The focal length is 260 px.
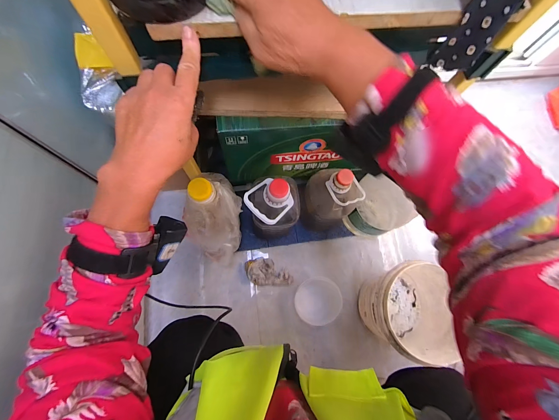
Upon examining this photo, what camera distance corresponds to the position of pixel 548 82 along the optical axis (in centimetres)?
102.1

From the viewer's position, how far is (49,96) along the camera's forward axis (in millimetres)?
430

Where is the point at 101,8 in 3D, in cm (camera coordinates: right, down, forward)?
(-16.0, -18.0, 22.9)

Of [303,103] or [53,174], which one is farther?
[303,103]

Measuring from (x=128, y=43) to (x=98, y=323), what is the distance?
28.6 centimetres

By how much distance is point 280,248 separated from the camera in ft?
2.528

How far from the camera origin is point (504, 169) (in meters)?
0.180

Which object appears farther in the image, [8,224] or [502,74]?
[502,74]

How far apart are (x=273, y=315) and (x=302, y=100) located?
54.9 centimetres

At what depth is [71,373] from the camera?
0.210 metres

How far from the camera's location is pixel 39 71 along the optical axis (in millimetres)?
409

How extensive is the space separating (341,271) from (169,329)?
495 mm

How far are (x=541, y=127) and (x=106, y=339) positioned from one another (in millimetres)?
1433

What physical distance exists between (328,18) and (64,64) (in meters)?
0.480

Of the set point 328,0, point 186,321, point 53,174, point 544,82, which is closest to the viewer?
point 328,0

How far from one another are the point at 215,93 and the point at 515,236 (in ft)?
1.482

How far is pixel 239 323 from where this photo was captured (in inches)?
27.50

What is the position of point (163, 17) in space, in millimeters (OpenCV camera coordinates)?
(-111, -185, 245)

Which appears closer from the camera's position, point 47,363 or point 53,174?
point 47,363

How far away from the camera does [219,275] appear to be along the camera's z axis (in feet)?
2.361

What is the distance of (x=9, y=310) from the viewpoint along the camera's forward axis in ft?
0.943

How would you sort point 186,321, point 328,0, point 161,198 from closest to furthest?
point 328,0, point 186,321, point 161,198

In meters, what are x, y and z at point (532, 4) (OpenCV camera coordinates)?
(0.290, -0.236, 0.293)
